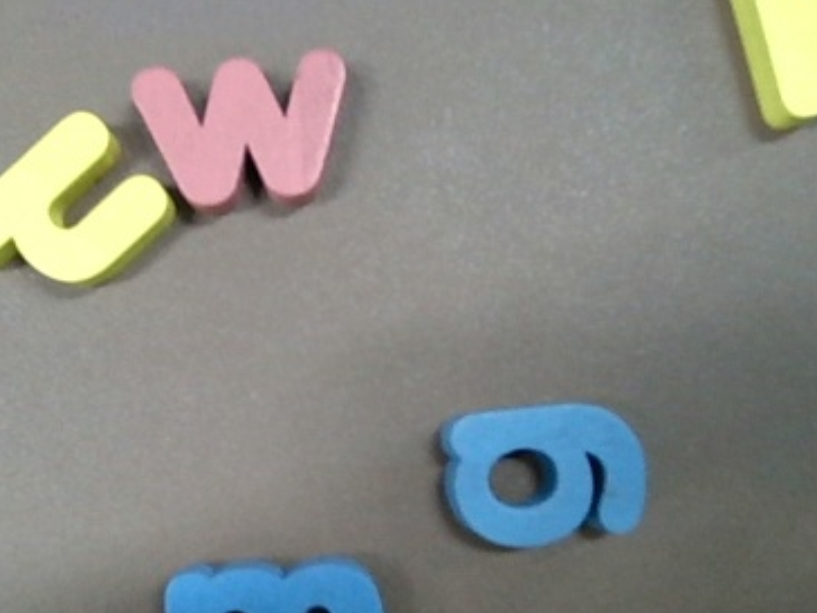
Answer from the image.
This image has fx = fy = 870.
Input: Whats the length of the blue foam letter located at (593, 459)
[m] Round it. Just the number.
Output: 0.03
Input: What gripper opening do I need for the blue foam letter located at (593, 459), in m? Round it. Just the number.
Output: 0.02
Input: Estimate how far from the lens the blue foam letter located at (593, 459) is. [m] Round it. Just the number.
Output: 0.15
